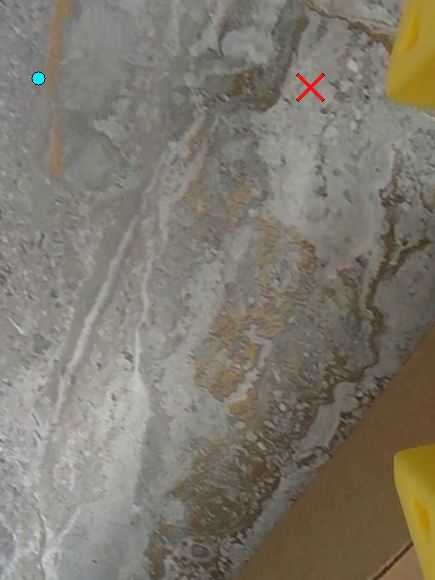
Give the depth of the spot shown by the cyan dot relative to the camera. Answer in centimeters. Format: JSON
{"value_cm": 11.6}
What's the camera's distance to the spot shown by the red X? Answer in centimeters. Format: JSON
{"value_cm": 11.5}
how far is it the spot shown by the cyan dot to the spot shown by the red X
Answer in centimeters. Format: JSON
{"value_cm": 6.1}
